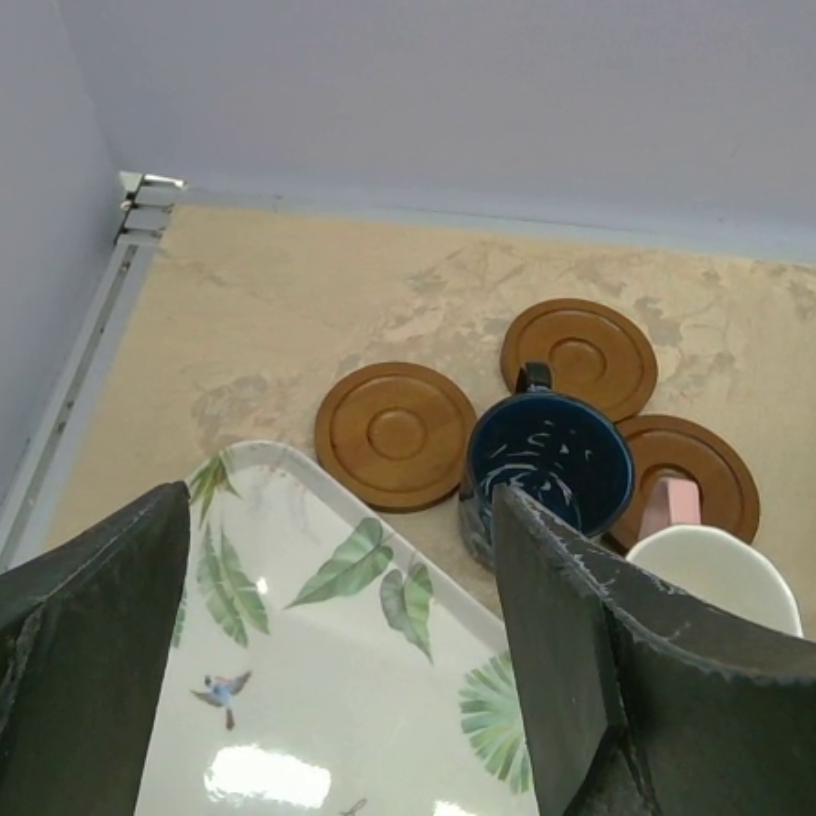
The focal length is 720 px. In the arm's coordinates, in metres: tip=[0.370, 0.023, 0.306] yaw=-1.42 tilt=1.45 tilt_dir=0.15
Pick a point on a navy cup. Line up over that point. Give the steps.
Navy cup: at (542, 441)
Going straight down, the gripper lands at: (361, 729)
Error right in the picture ≈ 0.107 m
Error up in the picture ≈ 0.147 m
Picture right, in the arm's axes = (cos(yaw), sin(yaw)) = (cos(-1.42), sin(-1.42)) = (0.150, -0.989)
Picture up, in the arm's axes = (-sin(yaw), cos(yaw)) = (0.989, 0.150)
Move = error right × picture right + error up × picture up = 0.107 × (0.150, -0.989) + 0.147 × (0.989, 0.150) = (0.161, -0.084) m
Goal = tip + move = (0.370, 0.023) + (0.161, -0.084) = (0.531, -0.061) m
Distance to move = √(0.161² + (-0.084)²) = 0.182 m
Already lined up (within 0.02 m)? 0.182 ≥ 0.02, so no
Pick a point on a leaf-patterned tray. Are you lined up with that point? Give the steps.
Leaf-patterned tray: at (339, 679)
Going straight down, the gripper lands at: (361, 729)
Error right in the picture ≈ -0.012 m
Error up in the picture ≈ 0.025 m
Picture right, in the arm's axes = (cos(yaw), sin(yaw)) = (cos(-1.42), sin(-1.42)) = (0.150, -0.989)
Picture up, in the arm's axes = (-sin(yaw), cos(yaw)) = (0.989, 0.150)
Move = error right × picture right + error up × picture up = -0.012 × (0.150, -0.989) + 0.025 × (0.989, 0.150) = (0.023, 0.016) m
Goal = tip + move = (0.370, 0.023) + (0.023, 0.016) = (0.393, 0.039) m
Distance to move = √(0.023² + 0.016²) = 0.028 m
Lined up (within 0.02 m)? 0.028 ≥ 0.02, so no
